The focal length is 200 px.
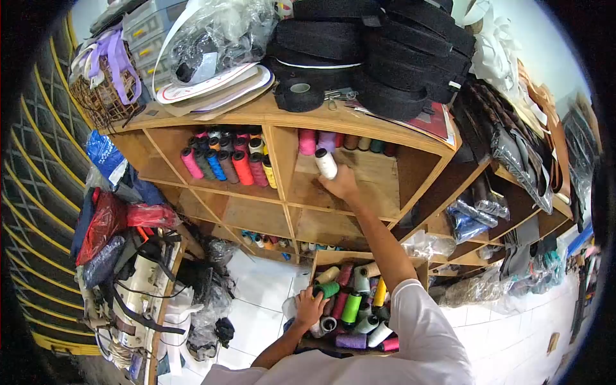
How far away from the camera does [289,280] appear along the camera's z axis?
1424mm

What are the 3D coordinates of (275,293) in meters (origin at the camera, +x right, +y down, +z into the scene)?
(-0.228, 0.695, 1.381)

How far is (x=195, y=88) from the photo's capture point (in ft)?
0.810

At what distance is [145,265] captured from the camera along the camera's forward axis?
2.003 feet

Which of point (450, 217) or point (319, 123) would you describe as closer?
point (319, 123)

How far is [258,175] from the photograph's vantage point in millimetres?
527

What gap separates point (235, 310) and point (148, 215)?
99.3 centimetres

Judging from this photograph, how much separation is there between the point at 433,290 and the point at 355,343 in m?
1.102

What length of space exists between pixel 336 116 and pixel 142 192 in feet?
2.954

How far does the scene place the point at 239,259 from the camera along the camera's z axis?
1.513m

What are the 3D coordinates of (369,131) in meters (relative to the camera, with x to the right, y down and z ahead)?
(0.100, -0.111, 0.287)

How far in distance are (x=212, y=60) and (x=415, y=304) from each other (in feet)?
1.673

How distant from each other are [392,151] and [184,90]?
600mm

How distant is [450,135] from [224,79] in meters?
0.380

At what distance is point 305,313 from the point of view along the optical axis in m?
0.546

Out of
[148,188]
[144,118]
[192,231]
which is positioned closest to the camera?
[144,118]

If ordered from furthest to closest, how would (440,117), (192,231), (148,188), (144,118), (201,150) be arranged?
(192,231) → (148,188) → (201,150) → (144,118) → (440,117)

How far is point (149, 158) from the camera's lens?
2.174 ft

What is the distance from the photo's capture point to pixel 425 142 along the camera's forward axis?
275 mm

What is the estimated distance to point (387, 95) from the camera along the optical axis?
0.861 feet

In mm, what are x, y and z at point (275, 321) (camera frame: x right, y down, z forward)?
(-230, 899, 1279)

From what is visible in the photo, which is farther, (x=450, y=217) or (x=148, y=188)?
(x=148, y=188)

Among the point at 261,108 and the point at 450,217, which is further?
the point at 450,217
